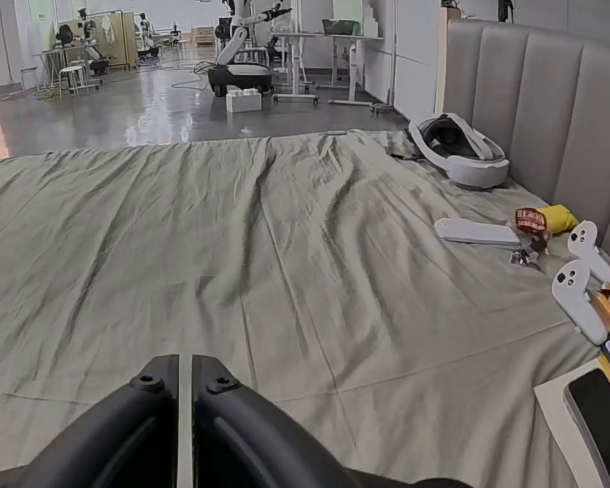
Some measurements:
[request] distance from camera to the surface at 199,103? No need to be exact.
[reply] 3.6 metres.
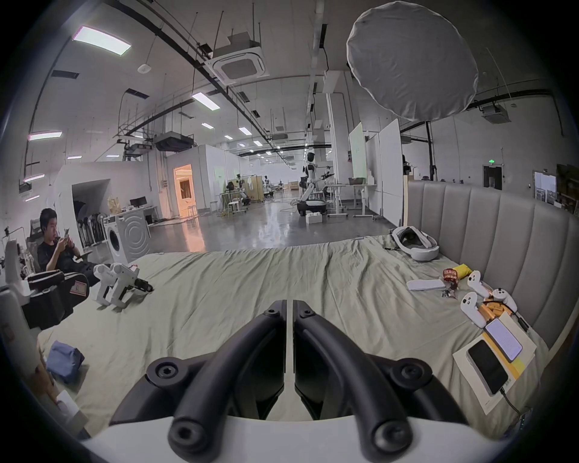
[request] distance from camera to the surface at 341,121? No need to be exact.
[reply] 4.9 metres.
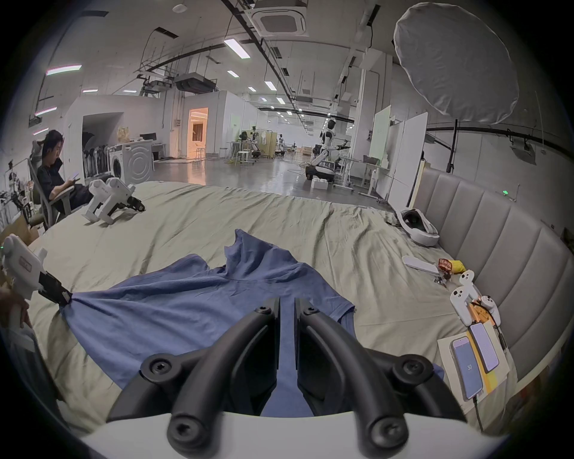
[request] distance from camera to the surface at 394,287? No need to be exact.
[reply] 0.4 metres.
